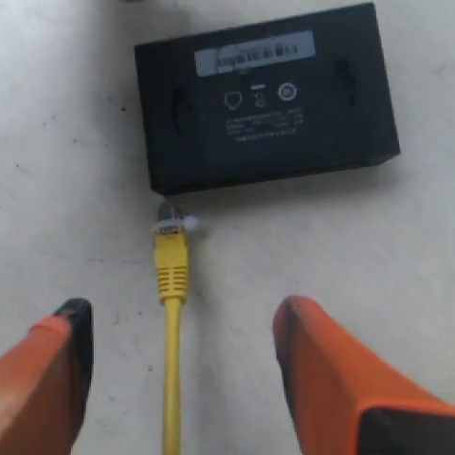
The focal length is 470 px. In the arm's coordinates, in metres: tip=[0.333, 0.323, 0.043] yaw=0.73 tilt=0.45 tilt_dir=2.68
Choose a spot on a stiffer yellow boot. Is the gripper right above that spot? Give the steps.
Stiffer yellow boot: at (172, 270)
Spot straight below the gripper: (214, 301)
Offset right in the picture ≈ -0.013 m
Offset up in the picture ≈ 0.013 m
Picture right, in the arm's axes = (cos(yaw), sin(yaw)) = (cos(0.73), sin(0.73)) = (0.745, 0.667)
Picture up, in the arm's axes = (-sin(yaw), cos(yaw)) = (-0.667, 0.745)
Move = offset right × picture right + offset up × picture up = -0.013 × (0.745, 0.667) + 0.013 × (-0.667, 0.745) = (-0.018, 0.001) m
Goal = tip + move = (0.333, 0.323) + (-0.018, 0.001) = (0.315, 0.324) m
Distance to move = √((-0.018)² + 0.001²) = 0.018 m
Lined up (within 0.02 m)? 0.018 < 0.02, so yes
